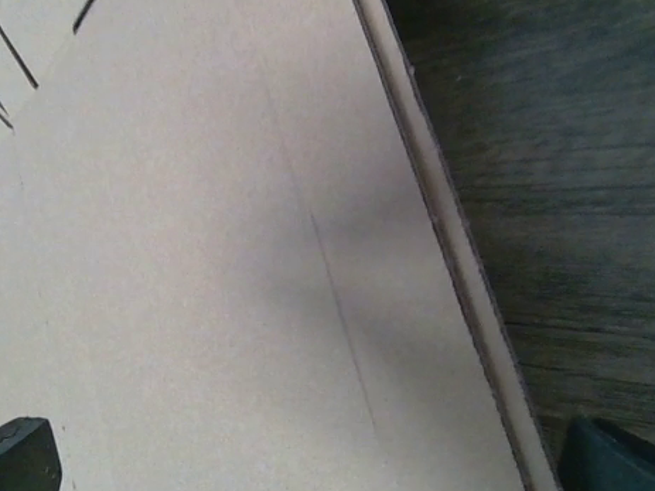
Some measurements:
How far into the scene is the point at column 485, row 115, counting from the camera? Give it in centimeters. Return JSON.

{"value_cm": 13.7}

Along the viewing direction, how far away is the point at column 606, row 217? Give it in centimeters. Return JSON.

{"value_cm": 12.1}

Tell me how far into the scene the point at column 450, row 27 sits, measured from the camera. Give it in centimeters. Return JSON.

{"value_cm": 14.4}

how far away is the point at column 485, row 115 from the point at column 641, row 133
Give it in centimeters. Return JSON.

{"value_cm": 3.4}

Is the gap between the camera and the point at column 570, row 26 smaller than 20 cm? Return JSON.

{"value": true}

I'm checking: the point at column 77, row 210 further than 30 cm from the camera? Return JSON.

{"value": false}

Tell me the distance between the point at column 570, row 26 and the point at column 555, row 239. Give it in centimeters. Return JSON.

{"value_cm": 4.9}

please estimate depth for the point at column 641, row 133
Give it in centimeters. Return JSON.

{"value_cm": 11.8}

